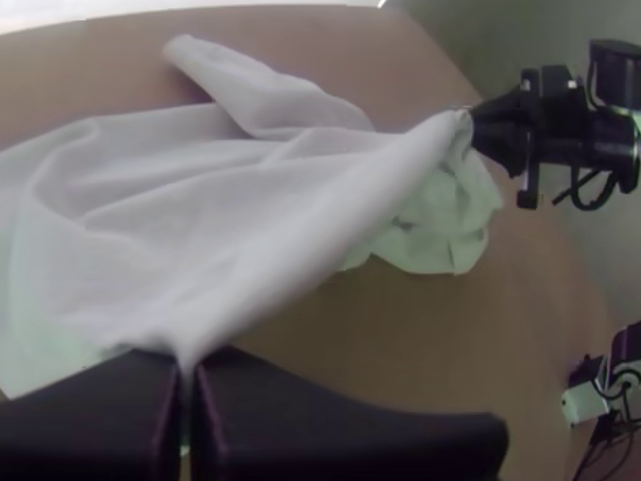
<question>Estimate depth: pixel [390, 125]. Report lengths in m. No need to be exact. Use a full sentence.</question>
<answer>The depth of pixel [390, 125] is 0.58 meters.</answer>
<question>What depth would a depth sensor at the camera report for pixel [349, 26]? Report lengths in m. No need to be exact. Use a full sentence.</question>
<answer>The depth of pixel [349, 26] is 0.66 meters.</answer>
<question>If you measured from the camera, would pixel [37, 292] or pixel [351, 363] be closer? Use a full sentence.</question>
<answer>Looking at pixel [37, 292] and pixel [351, 363], what sits nearer the lens is pixel [37, 292].</answer>
